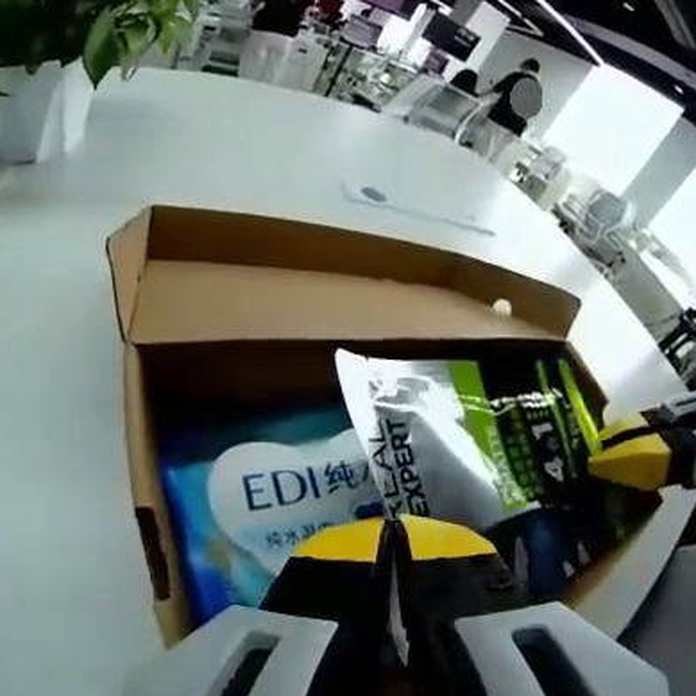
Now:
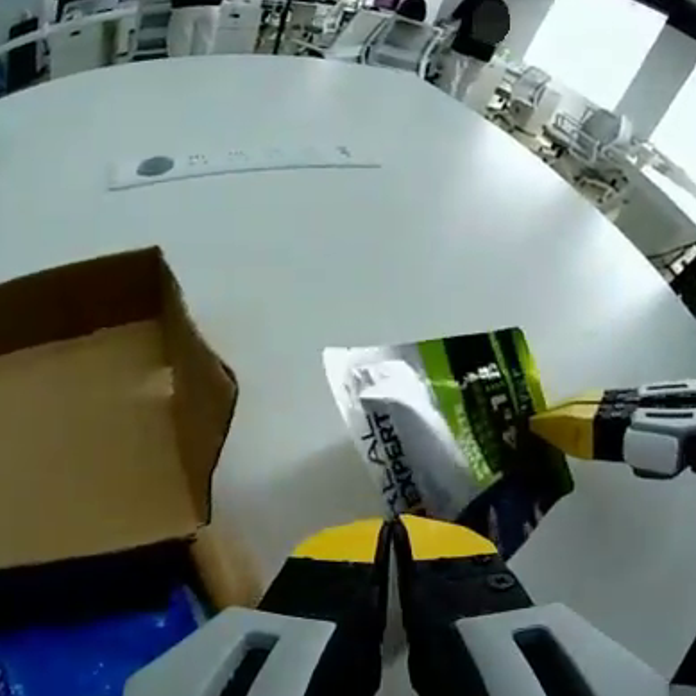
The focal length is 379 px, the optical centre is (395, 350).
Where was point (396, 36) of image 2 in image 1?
[440, 102]
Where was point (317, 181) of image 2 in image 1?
[469, 237]
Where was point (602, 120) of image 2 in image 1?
[608, 204]
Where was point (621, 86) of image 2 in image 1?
[631, 173]
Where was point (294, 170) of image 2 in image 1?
[454, 226]
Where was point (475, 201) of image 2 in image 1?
[544, 267]
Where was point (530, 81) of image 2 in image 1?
[549, 159]
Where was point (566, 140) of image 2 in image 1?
[573, 219]
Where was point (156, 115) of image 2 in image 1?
[340, 149]
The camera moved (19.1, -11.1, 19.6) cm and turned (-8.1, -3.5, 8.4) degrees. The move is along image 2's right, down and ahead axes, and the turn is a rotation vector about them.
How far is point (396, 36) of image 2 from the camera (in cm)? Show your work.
In image 1: (440, 102)
Lens distortion: too large to triangulate
Depth ≈ 212.2 cm
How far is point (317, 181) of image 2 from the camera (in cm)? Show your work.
In image 1: (469, 237)
Lens distortion: too large to triangulate
Depth ≈ 33.4 cm
